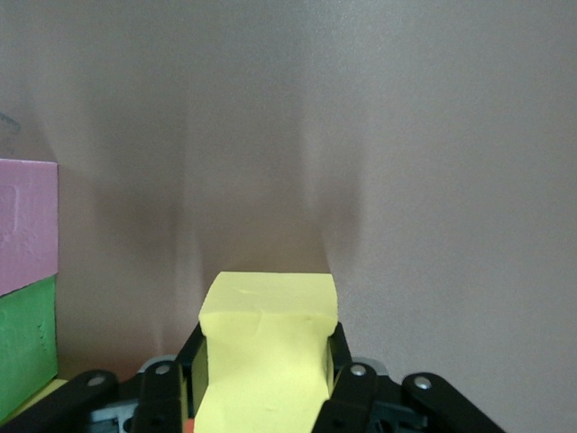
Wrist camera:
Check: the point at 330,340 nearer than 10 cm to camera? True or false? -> False.
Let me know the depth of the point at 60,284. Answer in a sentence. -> It's roughly 19.7 cm from the lens.
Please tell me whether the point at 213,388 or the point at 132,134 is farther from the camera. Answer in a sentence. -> The point at 132,134, it's more distant.
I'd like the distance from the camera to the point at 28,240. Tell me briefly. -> Estimated at 17.2 cm.
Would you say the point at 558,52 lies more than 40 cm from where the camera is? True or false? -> False.
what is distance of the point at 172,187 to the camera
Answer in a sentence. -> That's 18.9 cm.
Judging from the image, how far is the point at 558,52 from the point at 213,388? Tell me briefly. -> Around 23.2 cm.
